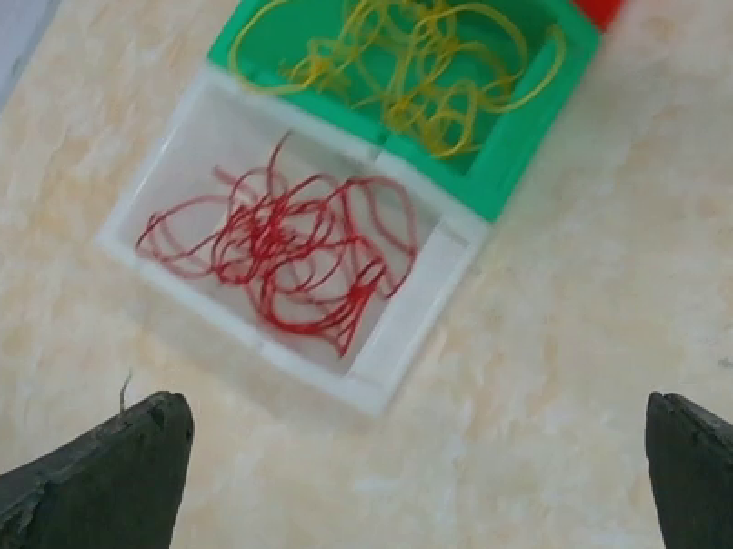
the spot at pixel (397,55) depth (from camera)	0.48 metres
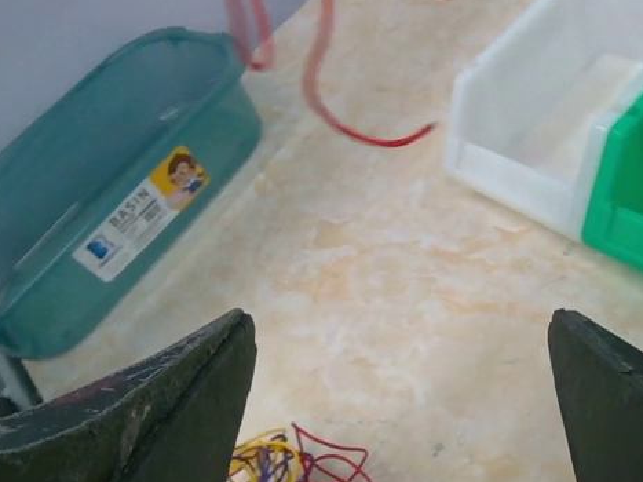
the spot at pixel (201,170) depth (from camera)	0.56 metres
